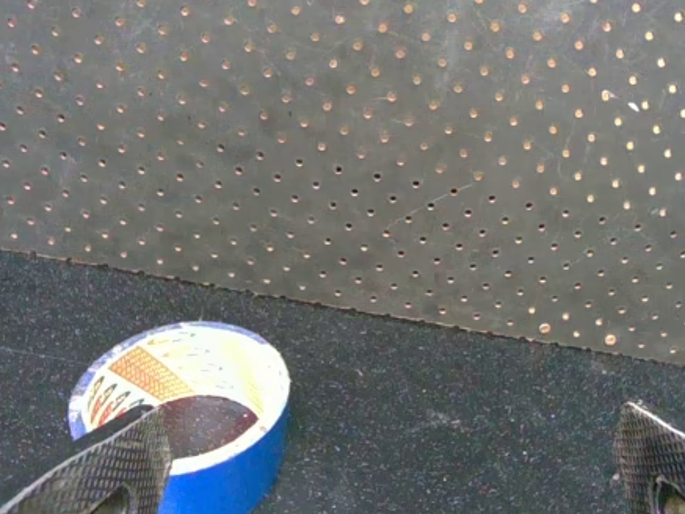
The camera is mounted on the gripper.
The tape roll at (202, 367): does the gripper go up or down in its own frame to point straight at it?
down
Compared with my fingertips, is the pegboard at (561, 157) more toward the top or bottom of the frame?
top
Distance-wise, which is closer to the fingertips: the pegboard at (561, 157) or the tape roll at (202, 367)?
the tape roll
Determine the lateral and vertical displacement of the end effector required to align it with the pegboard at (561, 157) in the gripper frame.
right 0.102 m / down 0.026 m
